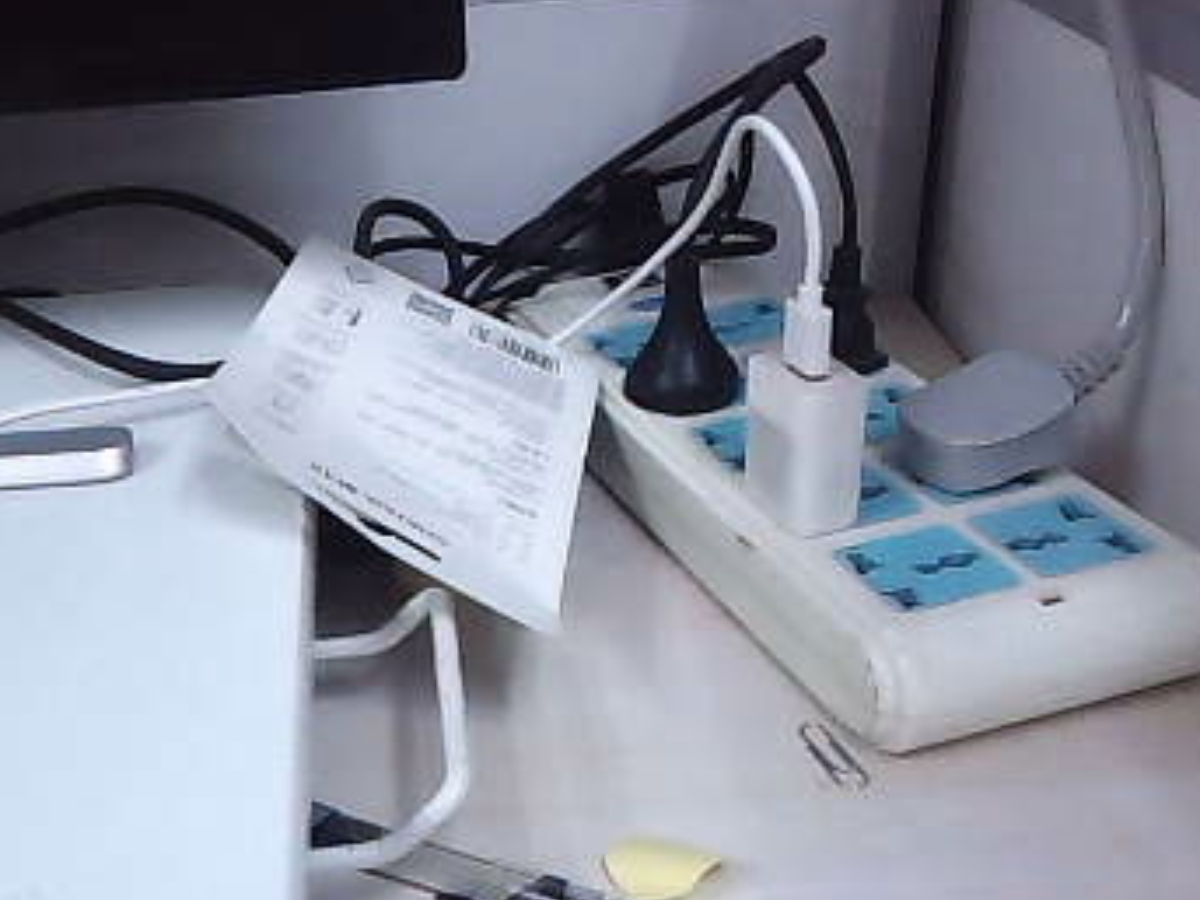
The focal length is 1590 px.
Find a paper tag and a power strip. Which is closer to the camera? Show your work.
Paper tag: at (404, 404), depth ≈ 46.7 cm
Power strip: at (956, 614), depth ≈ 39.3 cm
Compare the depths: 39.3 < 46.7
Answer: power strip
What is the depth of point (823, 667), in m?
0.41
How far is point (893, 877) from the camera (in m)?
0.36
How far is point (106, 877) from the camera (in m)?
0.29
